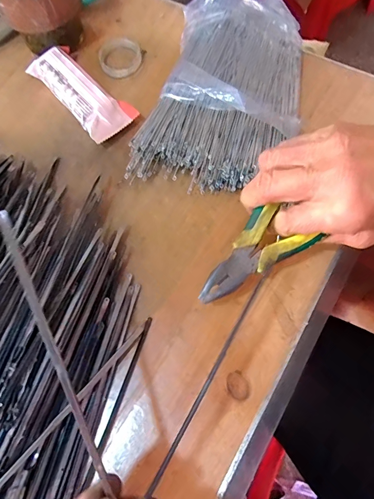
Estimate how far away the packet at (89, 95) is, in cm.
35.4
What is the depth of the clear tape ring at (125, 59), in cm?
38.3
